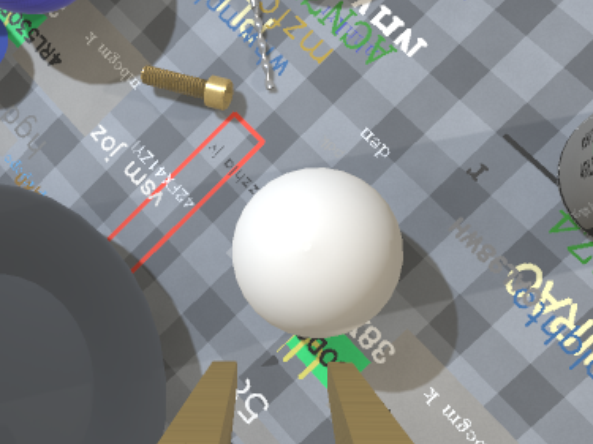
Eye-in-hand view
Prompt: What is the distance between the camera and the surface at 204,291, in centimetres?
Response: 22.3 cm

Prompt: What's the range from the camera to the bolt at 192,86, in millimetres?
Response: 225 mm

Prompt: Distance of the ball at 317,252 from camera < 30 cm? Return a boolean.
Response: true

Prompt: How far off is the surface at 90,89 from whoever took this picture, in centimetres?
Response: 24.1 cm

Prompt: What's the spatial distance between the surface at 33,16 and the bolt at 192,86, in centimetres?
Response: 8.8 cm

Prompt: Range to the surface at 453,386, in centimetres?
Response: 20.7 cm

